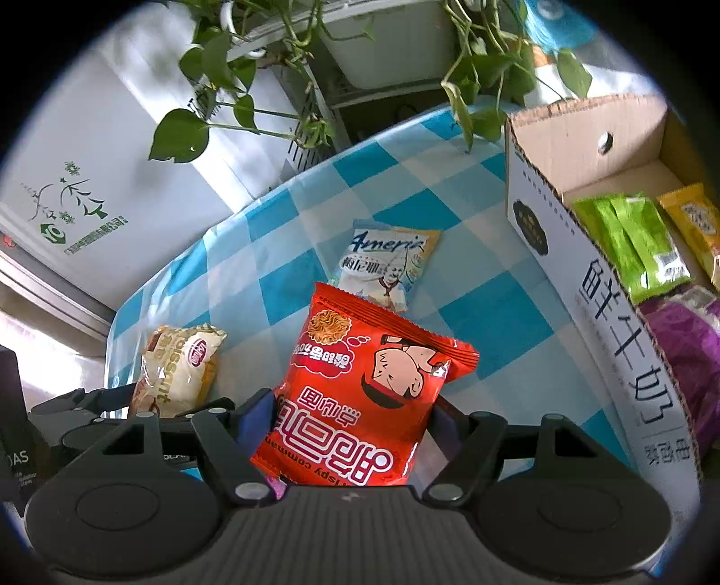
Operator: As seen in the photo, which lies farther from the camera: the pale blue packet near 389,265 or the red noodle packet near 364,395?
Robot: the pale blue packet
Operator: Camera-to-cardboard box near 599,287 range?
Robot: 12.9 centimetres
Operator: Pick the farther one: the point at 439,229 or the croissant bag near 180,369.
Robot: the point at 439,229
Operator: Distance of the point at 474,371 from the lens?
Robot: 18.3 centimetres
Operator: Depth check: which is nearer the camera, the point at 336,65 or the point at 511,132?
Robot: the point at 511,132
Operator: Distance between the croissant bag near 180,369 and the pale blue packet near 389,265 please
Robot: 16.1 centimetres
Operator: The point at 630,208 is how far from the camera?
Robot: 16.1 centimetres
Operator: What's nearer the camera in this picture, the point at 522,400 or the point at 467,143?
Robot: the point at 522,400
